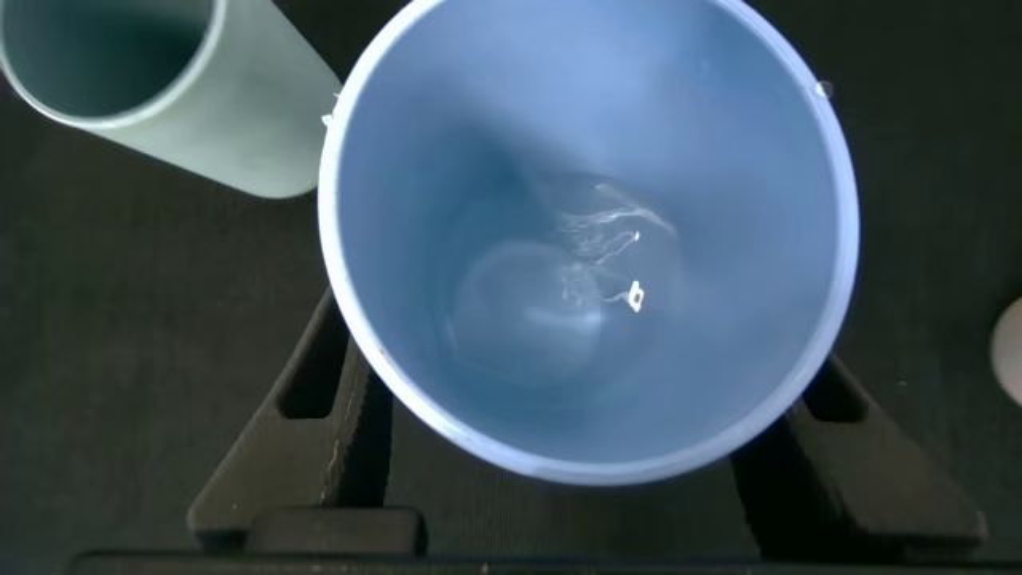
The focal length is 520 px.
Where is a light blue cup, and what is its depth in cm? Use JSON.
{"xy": [591, 213], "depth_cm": 12.9}
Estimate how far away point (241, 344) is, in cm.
23.5
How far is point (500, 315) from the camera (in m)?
0.13
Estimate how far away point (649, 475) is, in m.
0.06
